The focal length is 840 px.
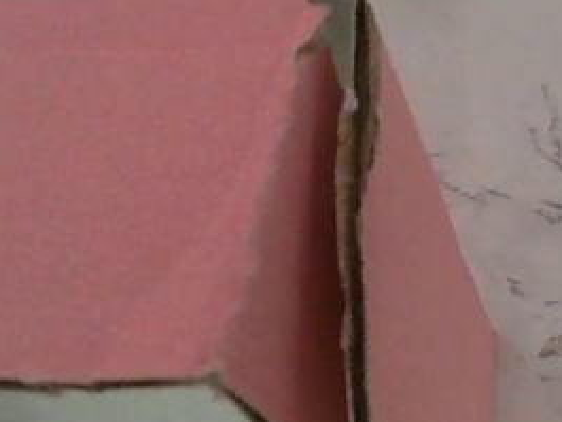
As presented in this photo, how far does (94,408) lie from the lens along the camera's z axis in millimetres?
192

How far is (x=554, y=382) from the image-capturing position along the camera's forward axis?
0.529ft

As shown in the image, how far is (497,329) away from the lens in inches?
6.60

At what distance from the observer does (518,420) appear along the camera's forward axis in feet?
0.531

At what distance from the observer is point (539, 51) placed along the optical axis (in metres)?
0.180

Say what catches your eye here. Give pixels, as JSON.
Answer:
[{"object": "paper box", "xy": [3, 177]}]

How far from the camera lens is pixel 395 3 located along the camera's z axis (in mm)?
194

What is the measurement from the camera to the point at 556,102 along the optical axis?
17.6 centimetres
